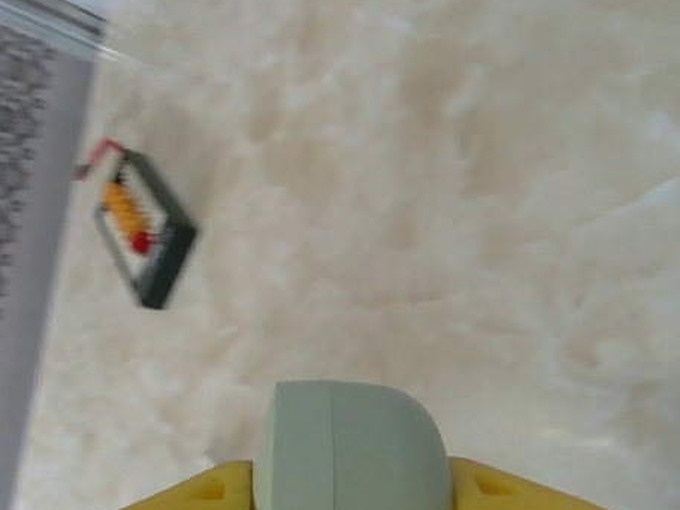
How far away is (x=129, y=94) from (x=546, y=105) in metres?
0.442

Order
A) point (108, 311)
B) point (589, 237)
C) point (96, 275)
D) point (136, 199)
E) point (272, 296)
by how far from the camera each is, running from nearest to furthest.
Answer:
point (589, 237)
point (272, 296)
point (136, 199)
point (108, 311)
point (96, 275)

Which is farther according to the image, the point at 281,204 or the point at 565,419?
the point at 281,204

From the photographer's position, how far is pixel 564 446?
0.194m

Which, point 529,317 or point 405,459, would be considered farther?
point 529,317

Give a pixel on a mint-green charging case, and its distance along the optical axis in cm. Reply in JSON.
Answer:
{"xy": [351, 483], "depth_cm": 7.4}

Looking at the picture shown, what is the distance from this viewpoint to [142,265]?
421 millimetres

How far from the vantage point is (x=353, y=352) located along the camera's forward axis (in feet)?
0.901

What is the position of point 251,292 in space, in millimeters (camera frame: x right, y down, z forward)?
(-52, 22, 345)

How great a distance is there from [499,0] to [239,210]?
19.5 centimetres

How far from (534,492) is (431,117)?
0.213 meters

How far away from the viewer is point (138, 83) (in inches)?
21.52

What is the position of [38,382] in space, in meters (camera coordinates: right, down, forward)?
(-0.311, 0.131, 0.594)

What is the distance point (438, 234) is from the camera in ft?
0.827

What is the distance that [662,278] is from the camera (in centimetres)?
18.3

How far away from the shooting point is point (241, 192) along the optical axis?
14.77 inches

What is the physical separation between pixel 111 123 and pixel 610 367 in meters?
0.528

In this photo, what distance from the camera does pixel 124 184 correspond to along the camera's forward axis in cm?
47.5
